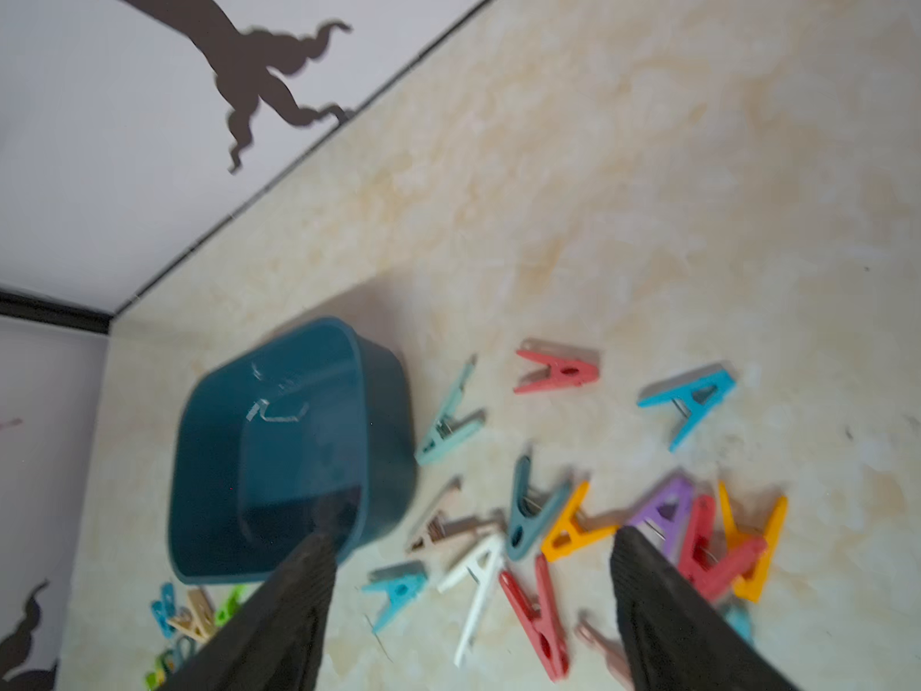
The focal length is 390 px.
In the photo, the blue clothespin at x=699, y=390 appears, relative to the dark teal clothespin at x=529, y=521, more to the right.
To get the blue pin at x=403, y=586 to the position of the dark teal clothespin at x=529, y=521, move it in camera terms 88mm right, 60mm up and 35mm back.
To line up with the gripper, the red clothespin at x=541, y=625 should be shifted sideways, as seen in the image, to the left.
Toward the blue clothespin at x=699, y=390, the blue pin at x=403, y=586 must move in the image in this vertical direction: up.
